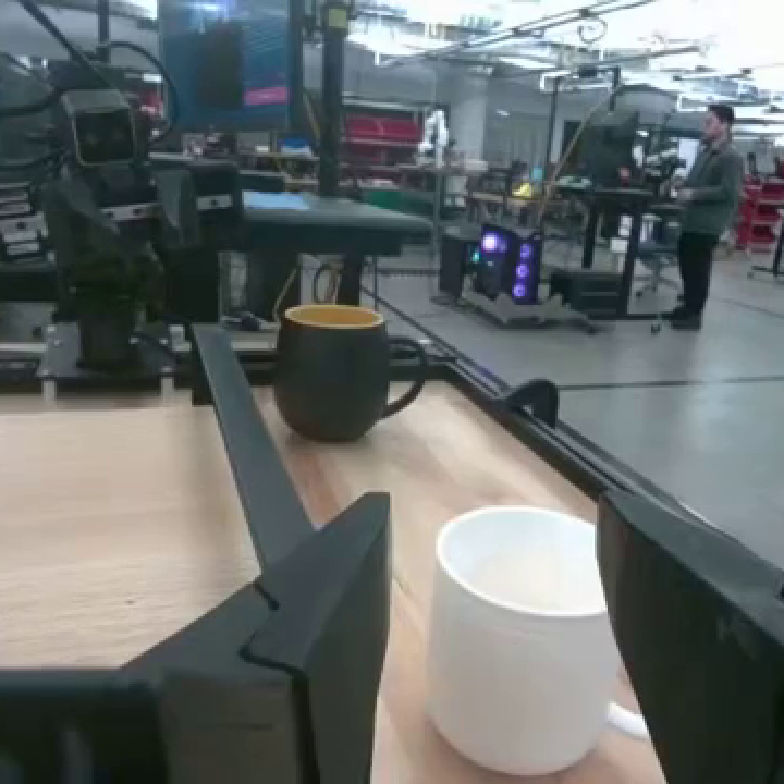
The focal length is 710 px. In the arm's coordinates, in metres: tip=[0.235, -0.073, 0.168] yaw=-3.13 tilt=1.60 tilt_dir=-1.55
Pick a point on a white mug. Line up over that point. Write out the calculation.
White mug: pixel (523, 652)
Going straight down, the gripper lands at: (443, 782)
Error right in the image ≈ 0.045 m
Error up in the image ≈ 0.134 m
Image right, in the arm's axes = (cos(yaw), sin(yaw)) = (cos(-3.13), sin(-3.13)) = (-1.000, -0.012)
Image up, in the arm's axes = (-sin(yaw), cos(yaw)) = (0.012, -1.000)
Move = error right × image right + error up × image up = 0.045 × (-1.000, -0.012) + 0.134 × (0.012, -1.000) = (-0.043, -0.135) m
New position = tip + move = (0.235, -0.073) + (-0.043, -0.135) = (0.192, -0.208) m
Length of the move = √((-0.043)² + (-0.135)²) = 0.142 m
Lined up already (within 0.02 m)? 0.142 ≥ 0.02, so no
